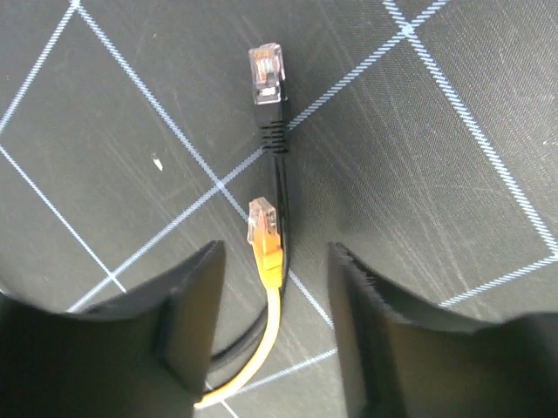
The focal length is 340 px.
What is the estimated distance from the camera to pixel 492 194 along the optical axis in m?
0.139

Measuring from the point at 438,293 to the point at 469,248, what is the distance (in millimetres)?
27

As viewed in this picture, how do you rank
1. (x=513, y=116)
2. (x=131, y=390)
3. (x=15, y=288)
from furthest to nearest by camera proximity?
(x=15, y=288), (x=513, y=116), (x=131, y=390)

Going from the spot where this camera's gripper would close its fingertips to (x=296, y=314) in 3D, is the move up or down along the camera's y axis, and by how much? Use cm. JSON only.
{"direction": "down", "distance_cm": 4.0}

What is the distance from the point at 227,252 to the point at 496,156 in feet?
0.439

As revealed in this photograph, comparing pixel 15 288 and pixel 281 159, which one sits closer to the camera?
pixel 281 159

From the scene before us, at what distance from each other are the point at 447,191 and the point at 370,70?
0.060 meters

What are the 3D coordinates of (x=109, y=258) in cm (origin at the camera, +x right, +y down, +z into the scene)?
(-10.7, 3.1, 21.3)

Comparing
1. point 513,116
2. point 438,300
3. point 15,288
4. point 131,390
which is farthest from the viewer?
point 15,288

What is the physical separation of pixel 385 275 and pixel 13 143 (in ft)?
0.744

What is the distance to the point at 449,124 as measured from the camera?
135 millimetres

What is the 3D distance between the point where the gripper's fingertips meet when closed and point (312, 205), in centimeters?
3.0

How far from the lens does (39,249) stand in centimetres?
22.9

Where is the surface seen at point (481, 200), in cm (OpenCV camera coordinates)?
(8.4, -0.3, 14.1)

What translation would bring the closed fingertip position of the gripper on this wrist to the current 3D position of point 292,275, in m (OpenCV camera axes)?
(0.009, 0.017, 0.030)

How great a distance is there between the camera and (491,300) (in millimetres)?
154

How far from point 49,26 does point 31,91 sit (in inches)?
1.49

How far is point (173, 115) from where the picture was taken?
0.167m

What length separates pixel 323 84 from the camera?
0.470 ft

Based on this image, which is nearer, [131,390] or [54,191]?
[131,390]

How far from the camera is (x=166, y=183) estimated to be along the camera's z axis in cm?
18.2

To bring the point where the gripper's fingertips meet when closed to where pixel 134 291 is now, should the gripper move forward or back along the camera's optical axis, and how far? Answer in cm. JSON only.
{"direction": "back", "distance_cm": 6.1}

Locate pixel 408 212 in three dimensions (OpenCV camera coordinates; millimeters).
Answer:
(57, 2, 151)

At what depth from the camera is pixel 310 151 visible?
155 mm

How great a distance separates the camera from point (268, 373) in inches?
8.19

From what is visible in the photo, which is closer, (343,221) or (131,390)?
(131,390)

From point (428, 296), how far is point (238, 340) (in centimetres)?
11.2
